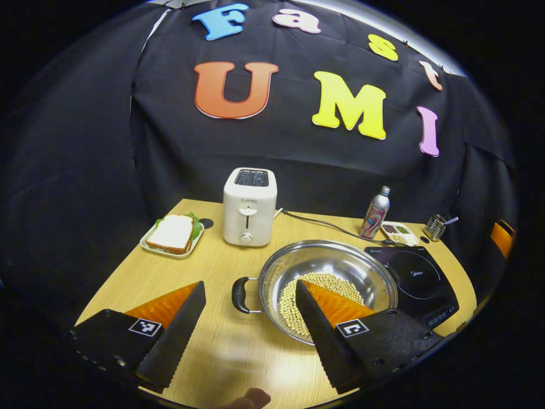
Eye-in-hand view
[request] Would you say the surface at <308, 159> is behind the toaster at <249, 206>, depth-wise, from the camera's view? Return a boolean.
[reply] true
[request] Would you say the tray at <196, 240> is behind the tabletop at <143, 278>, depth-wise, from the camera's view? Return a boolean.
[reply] true
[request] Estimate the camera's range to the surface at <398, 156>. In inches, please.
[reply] 26.2 inches
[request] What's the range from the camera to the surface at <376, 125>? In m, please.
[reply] 0.613 metres
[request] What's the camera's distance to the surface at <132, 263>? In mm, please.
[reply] 286 millimetres
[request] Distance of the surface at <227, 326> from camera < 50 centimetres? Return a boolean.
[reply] true
